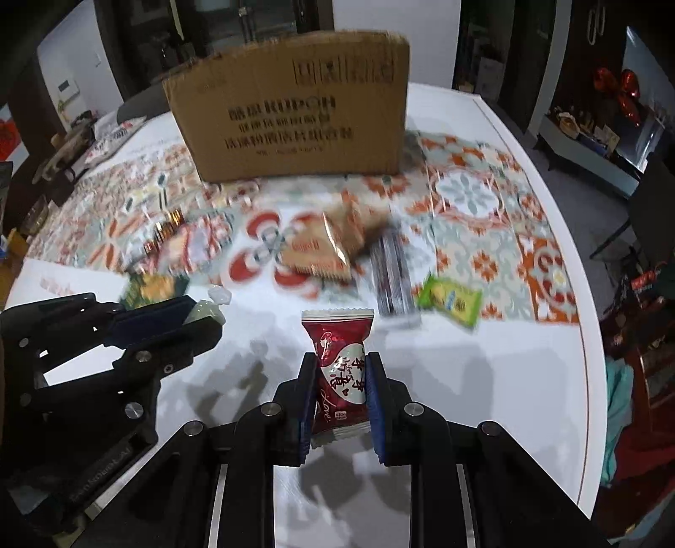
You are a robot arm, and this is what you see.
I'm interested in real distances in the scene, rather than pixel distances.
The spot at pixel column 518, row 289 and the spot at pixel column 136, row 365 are 262 mm apart.
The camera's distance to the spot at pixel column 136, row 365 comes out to 70 mm.
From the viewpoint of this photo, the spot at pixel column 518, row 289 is 191 mm away.
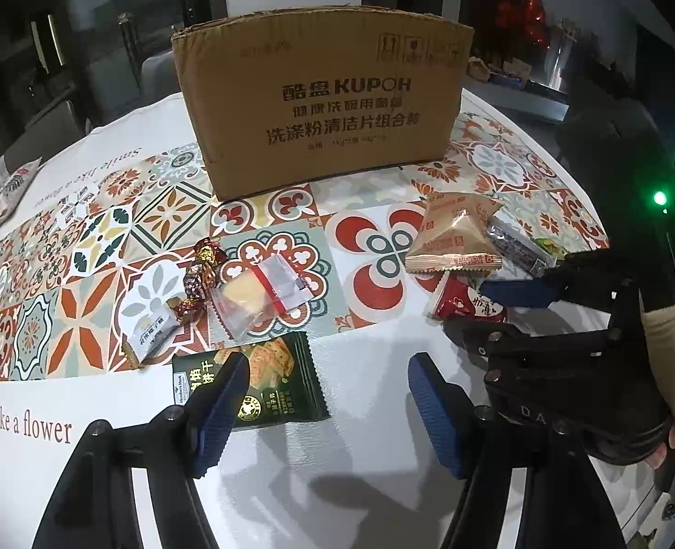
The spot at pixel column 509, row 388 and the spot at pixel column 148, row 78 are 798 mm apart.
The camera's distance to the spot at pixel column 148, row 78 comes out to 437 mm.
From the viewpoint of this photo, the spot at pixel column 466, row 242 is 178 mm away.
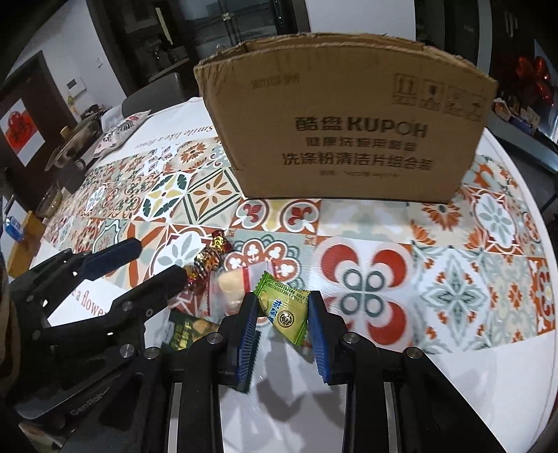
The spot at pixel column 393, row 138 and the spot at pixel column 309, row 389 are 203 mm apart.
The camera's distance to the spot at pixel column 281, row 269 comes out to 189 mm.
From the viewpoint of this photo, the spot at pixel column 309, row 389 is 132 mm away.
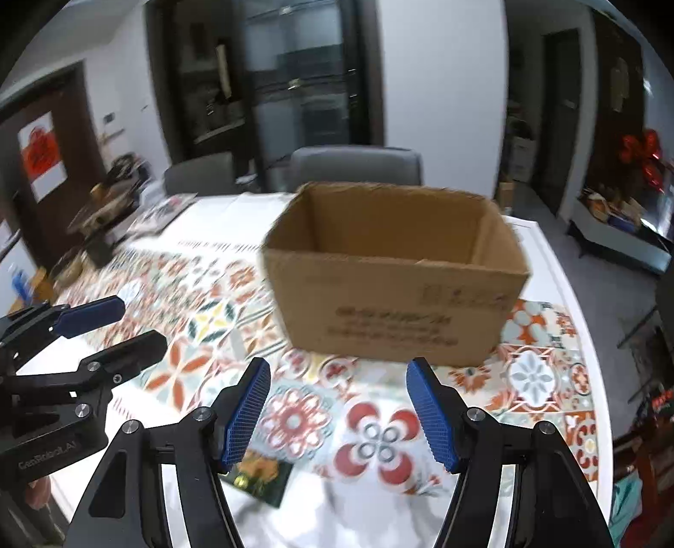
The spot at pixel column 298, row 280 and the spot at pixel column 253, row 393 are 140 mm apart.
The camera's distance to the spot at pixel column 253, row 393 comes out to 95 mm.
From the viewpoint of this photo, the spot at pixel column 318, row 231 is 366 mm away.
